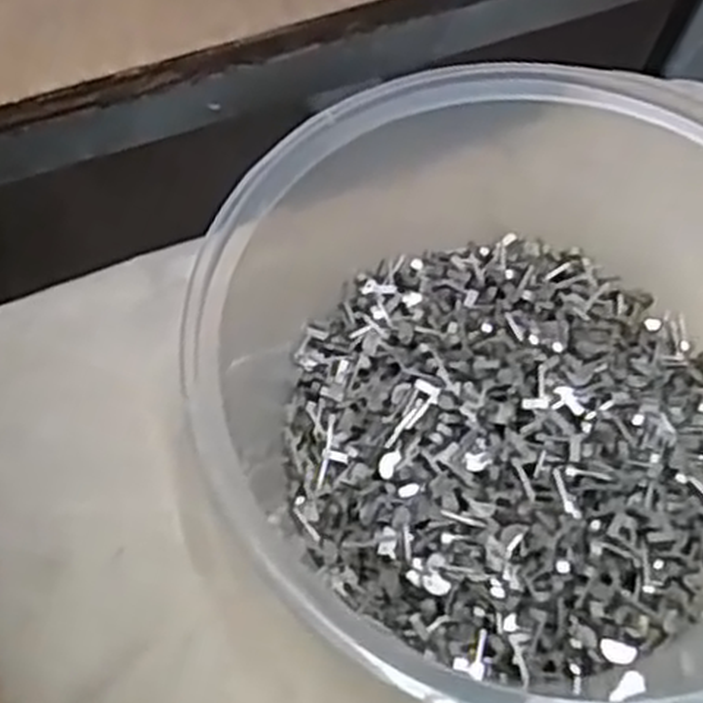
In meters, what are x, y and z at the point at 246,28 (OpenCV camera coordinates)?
(-0.030, -0.095, 0.293)

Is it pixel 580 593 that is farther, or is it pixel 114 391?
pixel 114 391

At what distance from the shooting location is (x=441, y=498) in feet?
0.78

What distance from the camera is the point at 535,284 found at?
0.849 feet

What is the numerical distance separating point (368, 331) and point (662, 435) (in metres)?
0.07

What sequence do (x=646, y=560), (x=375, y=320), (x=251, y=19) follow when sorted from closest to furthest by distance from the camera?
(x=646, y=560)
(x=375, y=320)
(x=251, y=19)

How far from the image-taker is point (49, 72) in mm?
281

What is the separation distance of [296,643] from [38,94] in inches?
6.44

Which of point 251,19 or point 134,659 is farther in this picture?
point 251,19

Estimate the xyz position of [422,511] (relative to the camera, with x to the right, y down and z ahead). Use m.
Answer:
(0.016, 0.036, 0.242)

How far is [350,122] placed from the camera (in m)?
0.23

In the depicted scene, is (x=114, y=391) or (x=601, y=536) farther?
(x=114, y=391)

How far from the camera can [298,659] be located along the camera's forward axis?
0.25 meters

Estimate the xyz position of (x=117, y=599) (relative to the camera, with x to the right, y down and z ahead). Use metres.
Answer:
(-0.056, 0.059, 0.247)

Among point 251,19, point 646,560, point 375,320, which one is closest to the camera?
point 646,560

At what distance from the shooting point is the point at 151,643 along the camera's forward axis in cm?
24.2

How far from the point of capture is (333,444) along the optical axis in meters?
0.26

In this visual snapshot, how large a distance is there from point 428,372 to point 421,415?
0.01 metres

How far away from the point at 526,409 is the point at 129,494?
10.0 cm

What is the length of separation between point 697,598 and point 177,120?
0.721 feet

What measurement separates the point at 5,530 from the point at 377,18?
182 mm

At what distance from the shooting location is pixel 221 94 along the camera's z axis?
0.34 meters

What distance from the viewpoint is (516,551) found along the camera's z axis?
23.7 cm
